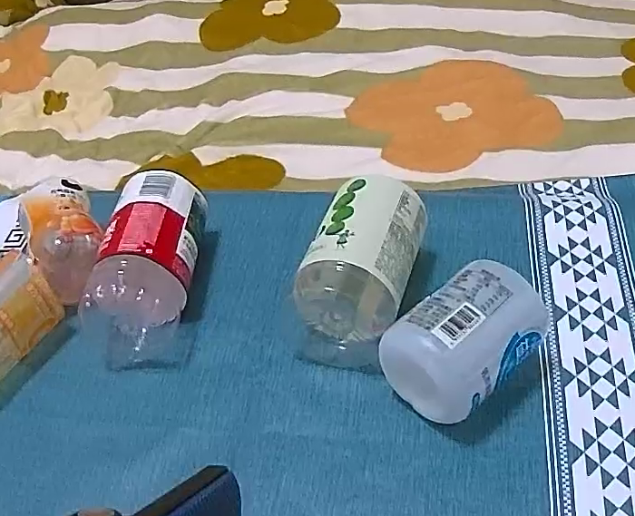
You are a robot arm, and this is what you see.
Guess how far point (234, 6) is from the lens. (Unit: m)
1.200m.
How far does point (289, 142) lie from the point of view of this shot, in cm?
88.7cm.
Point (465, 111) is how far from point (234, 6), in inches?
21.6in.
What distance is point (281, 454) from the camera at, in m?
0.344m.
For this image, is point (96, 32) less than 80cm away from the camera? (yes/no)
No.
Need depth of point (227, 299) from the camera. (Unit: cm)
43.2cm.
